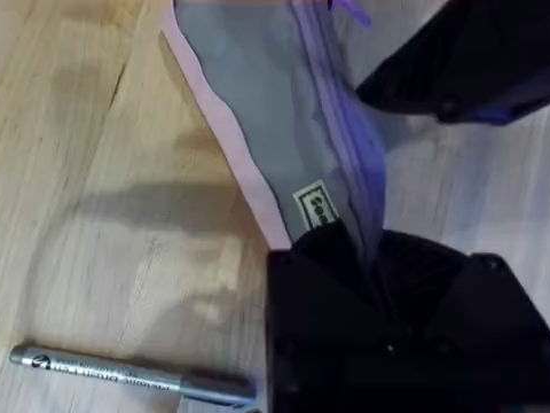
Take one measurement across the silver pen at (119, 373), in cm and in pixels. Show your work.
True size: about 14.2 cm
Edge pixels: (9, 356), (254, 396)
Size in the image = sqrt((254 - 9)^2 + (396 - 356)^2) = 248 px
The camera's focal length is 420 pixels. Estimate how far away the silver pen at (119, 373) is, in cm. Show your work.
Depth = focal length * true size / size in the image = 420 * 14.2 / 248 = 24.0 cm
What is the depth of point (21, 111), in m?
0.259
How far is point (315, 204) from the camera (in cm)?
19.5
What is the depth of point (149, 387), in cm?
24.8
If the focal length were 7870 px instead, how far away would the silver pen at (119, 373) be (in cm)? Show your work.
Depth = focal length * true size / size in the image = 7870 * 14.2 / 248 = 450.6 cm
